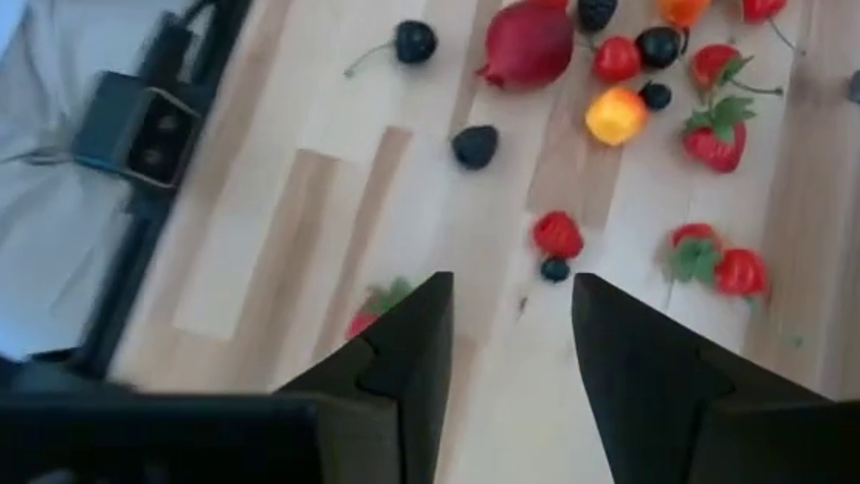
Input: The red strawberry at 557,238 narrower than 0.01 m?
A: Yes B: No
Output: B: No
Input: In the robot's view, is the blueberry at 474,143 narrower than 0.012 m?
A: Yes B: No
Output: B: No
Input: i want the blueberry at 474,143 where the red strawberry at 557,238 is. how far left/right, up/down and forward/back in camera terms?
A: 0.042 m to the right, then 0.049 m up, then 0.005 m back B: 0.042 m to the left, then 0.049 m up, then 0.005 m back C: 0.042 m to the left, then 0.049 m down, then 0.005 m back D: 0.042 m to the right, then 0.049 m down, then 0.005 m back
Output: D: 0.042 m to the right, then 0.049 m down, then 0.005 m back
